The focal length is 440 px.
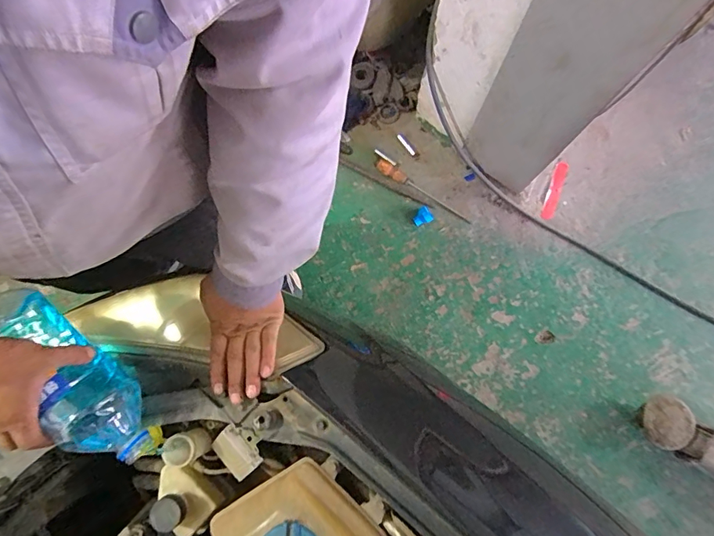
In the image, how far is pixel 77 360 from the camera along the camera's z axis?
0.504 meters

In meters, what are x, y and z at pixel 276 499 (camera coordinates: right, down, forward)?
(-0.094, 0.271, 0.516)

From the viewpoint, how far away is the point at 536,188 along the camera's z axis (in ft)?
4.412

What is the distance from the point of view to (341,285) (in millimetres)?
1315

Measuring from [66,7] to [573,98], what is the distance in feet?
3.165

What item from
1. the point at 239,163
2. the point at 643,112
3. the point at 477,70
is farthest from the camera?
the point at 643,112

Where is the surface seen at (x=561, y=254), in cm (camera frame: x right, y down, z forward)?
(61.6, -4.1, 131.8)

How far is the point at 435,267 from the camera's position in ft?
4.354

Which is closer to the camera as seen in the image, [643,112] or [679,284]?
[679,284]

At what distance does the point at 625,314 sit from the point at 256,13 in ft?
4.475

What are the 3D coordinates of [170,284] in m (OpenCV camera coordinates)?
(-0.316, 0.027, 0.748)

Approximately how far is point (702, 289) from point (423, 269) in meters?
0.822

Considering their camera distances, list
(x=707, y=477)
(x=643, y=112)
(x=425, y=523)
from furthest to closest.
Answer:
(x=643, y=112) > (x=707, y=477) > (x=425, y=523)

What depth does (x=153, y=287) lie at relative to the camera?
75.8cm

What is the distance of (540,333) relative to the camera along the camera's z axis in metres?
1.287

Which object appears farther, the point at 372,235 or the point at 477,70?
the point at 372,235

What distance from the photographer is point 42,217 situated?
311mm

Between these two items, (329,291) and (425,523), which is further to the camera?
(329,291)

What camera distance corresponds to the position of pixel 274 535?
0.498m

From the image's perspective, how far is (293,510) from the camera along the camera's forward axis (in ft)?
1.657

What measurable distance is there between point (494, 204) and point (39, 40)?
4.205 feet

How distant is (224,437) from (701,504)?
1.352 metres

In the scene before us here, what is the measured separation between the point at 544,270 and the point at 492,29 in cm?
71.6
